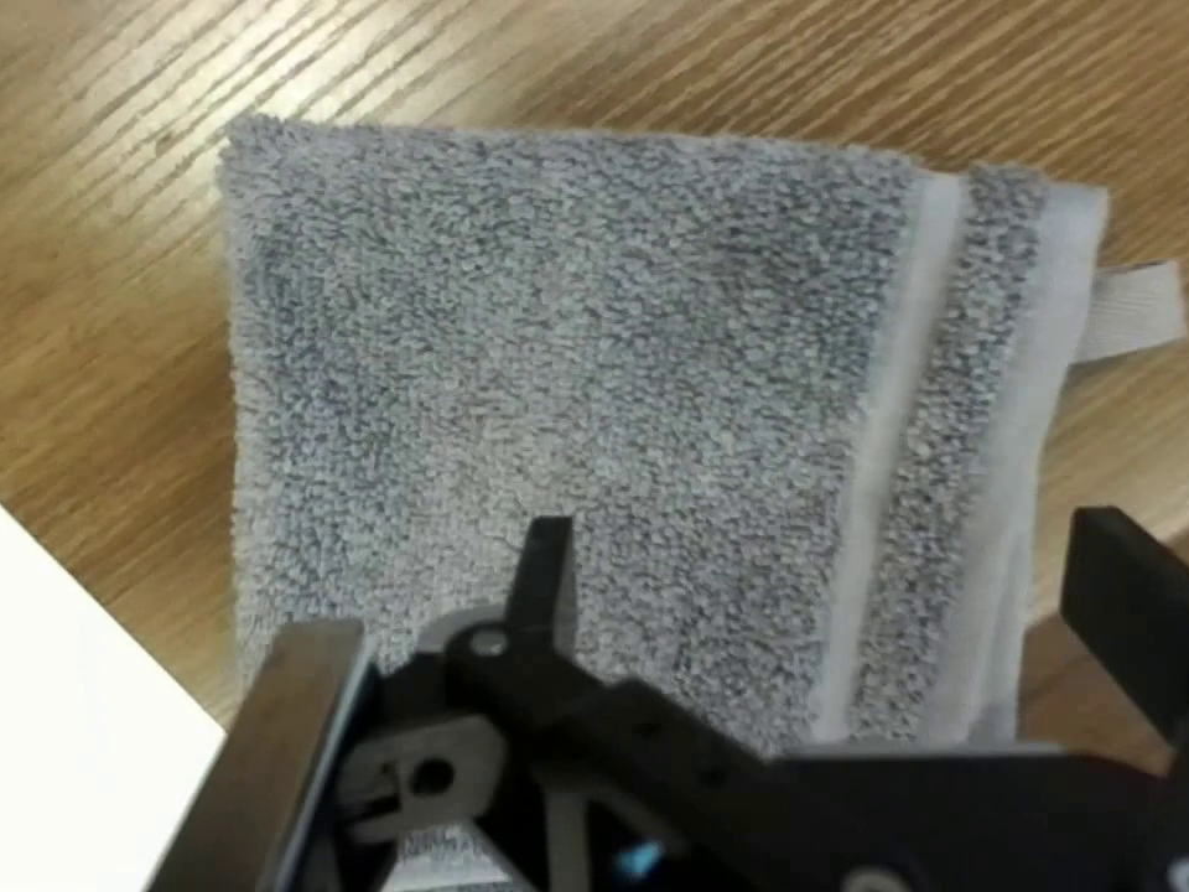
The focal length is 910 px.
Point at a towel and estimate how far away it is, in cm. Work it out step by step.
Pixel: (712, 345)
Opposite edges: (235, 381), (1035, 478)
Size in pixels = sqrt((1035 - 235)^2 + (478 - 381)^2) = 806 px
Physical size ≈ 18.5 cm
Depth = focal length * physical size / size in pixels = 910 * 18.5 / 806 = 20.9 cm
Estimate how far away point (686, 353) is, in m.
0.20
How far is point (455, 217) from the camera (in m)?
0.20
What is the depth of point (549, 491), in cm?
20.9
